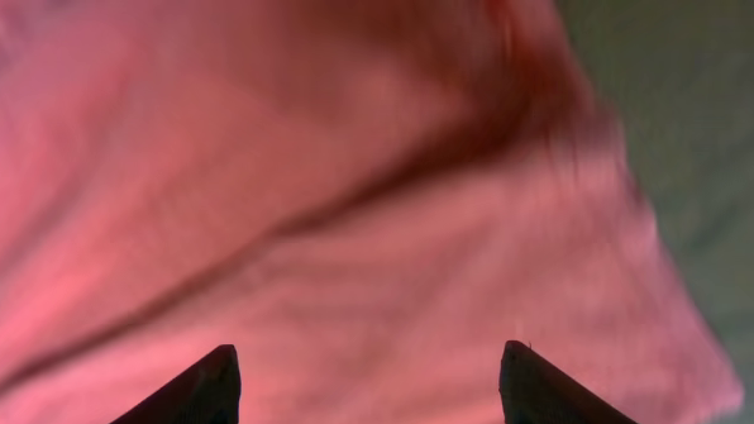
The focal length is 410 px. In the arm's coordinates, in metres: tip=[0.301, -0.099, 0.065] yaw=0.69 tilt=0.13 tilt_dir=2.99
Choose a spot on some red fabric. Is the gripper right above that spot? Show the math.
Red fabric: pixel (195, 130)
Where the gripper would land: (384, 252)
Gap right in the image ≈ -0.074 m
Gap up in the image ≈ 0.047 m
Image right, in the arm's axes = (cos(yaw), sin(yaw)) = (cos(0.69), sin(0.69)) = (0.771, 0.637)
Image up, in the arm's axes = (-sin(yaw), cos(yaw)) = (-0.637, 0.771)
Move = gap right × image right + gap up × image up = -0.074 × (0.771, 0.637) + 0.047 × (-0.637, 0.771) = (-0.087, -0.011) m
New position = tip + move = (0.301, -0.099) + (-0.087, -0.011) = (0.214, -0.110) m
Length of the move = √((-0.087)² + (-0.011)²) = 0.088 m
Lined up (within 0.02 m)? 0.088 ≥ 0.02, so no
